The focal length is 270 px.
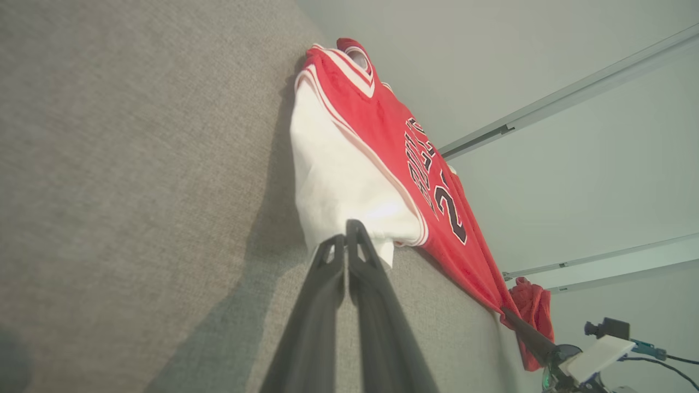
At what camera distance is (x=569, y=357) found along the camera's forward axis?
12.07 inches

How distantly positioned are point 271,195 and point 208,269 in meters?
0.04

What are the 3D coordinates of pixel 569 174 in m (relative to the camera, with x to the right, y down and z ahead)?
(0.691, -0.107, 0.818)

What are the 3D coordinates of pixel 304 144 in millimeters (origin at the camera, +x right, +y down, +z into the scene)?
(-24, -35, 146)

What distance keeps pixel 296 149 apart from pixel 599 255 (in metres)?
1.57

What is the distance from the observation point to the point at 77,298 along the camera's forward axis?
66 millimetres

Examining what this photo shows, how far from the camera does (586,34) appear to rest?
51.5cm

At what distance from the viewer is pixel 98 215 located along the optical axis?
0.07m

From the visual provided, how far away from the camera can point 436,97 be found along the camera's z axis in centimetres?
64.7

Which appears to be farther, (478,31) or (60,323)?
(478,31)

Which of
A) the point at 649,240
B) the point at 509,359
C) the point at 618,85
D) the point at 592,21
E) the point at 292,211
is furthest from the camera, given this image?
the point at 649,240

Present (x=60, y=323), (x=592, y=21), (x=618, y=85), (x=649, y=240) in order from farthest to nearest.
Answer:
1. (x=649, y=240)
2. (x=618, y=85)
3. (x=592, y=21)
4. (x=60, y=323)

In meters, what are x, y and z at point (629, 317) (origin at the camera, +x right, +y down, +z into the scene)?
(1.107, 0.431, 0.995)

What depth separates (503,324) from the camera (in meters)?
0.40

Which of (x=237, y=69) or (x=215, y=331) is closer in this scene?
(x=215, y=331)

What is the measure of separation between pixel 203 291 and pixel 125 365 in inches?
1.09

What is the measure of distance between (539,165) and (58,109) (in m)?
0.99

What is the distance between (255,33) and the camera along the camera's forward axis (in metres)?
0.16

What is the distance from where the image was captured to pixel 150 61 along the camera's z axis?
0.10 meters

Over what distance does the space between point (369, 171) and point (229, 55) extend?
0.10 meters

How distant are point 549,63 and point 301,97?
2.193 feet

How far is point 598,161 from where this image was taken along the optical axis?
0.77m
